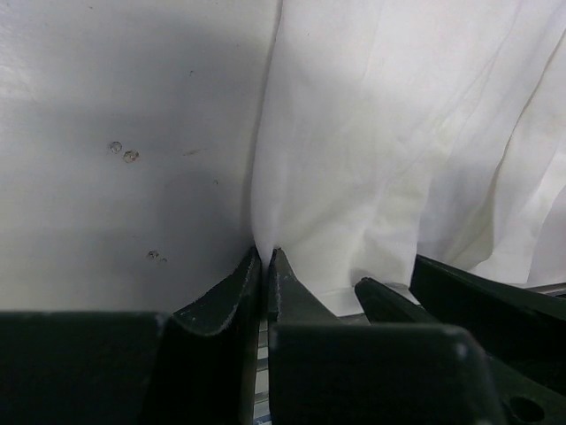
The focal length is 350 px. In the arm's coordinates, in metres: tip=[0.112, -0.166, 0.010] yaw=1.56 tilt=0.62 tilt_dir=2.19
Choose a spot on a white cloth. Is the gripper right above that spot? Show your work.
White cloth: pixel (405, 119)
Going straight down, the gripper lands at: (266, 254)
Gap right in the picture ≈ 0.064 m
Gap up in the picture ≈ 0.052 m
Picture right, in the arm's axes = (cos(yaw), sin(yaw)) = (cos(1.56), sin(1.56)) = (0.011, 1.000)
Picture up, in the arm's axes = (-sin(yaw), cos(yaw)) = (-1.000, 0.011)
Move = gap right · picture right + gap up · picture up = 0.064 · (0.011, 1.000) + 0.052 · (-1.000, 0.011) = (-0.051, 0.065) m
Target = tip + move = (0.112, -0.166) + (-0.051, 0.065) = (0.061, -0.101) m
Distance to move = √((-0.051)² + 0.065²) = 0.083 m
Lined up (within 0.02 m)? 0.083 ≥ 0.02, so no
